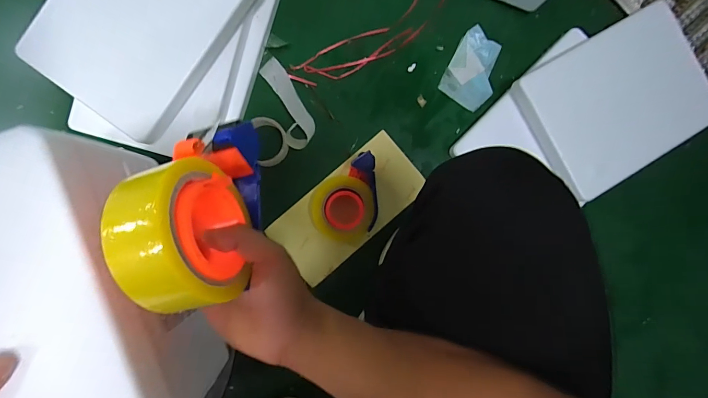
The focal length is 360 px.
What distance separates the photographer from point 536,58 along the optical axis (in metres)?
0.752

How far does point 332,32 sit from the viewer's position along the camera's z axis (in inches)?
28.42

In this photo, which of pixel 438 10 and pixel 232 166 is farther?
pixel 438 10

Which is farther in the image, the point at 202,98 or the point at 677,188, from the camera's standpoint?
the point at 677,188

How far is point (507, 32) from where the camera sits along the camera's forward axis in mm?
766

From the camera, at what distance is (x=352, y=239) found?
70.5 cm

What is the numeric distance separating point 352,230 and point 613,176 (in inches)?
20.09

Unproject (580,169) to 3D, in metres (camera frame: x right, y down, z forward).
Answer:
(0.441, -0.057, 0.709)

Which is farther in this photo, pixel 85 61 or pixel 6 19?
pixel 6 19

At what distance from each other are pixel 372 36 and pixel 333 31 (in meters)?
0.076

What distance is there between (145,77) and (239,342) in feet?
2.001

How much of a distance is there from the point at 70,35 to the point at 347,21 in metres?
0.487

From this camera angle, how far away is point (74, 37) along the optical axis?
0.622 metres

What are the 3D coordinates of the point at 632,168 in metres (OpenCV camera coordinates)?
(0.536, -0.059, 0.700)

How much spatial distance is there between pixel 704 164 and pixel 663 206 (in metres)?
0.110

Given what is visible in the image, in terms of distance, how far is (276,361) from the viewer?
294 millimetres

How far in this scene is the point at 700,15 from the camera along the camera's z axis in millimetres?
762

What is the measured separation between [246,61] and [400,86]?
302mm

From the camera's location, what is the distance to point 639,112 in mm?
710

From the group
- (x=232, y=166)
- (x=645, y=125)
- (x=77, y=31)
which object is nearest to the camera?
(x=232, y=166)

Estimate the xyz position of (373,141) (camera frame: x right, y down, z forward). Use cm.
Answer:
(3.9, -11.5, 72.8)

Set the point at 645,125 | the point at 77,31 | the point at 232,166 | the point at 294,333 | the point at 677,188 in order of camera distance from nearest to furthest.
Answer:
the point at 294,333, the point at 232,166, the point at 77,31, the point at 645,125, the point at 677,188

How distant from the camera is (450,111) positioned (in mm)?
740
